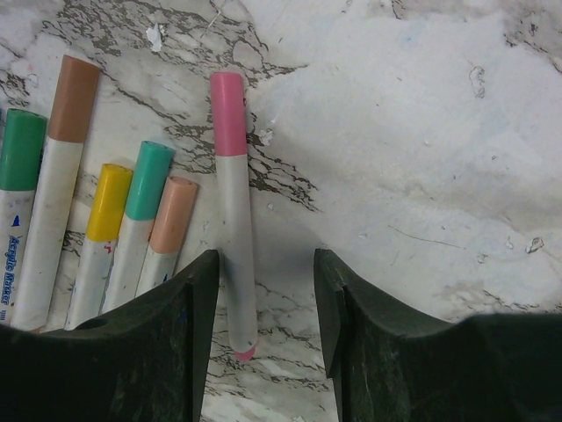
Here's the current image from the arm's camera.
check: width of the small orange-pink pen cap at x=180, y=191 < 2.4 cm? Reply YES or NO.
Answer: YES
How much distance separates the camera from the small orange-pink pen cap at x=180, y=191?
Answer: ~13.6 cm
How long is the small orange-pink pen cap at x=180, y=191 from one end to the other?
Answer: ~3.2 cm
